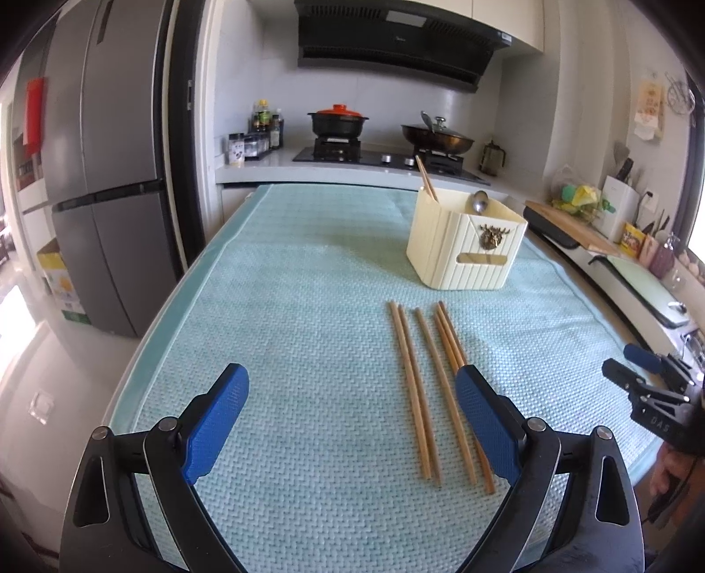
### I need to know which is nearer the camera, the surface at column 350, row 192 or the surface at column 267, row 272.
The surface at column 267, row 272.

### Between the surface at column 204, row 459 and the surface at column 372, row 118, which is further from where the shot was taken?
The surface at column 372, row 118.

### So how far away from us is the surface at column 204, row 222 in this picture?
Roughly 78.5 centimeters.

